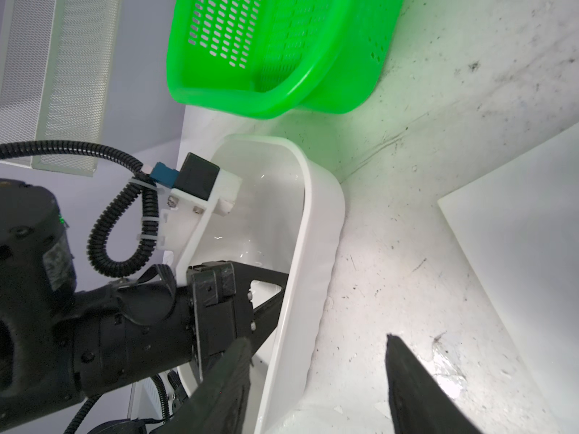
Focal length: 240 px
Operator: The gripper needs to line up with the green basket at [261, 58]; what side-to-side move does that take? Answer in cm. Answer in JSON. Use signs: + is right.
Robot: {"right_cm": -6.4}
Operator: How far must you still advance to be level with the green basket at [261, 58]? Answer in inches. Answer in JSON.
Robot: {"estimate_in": 12.0}
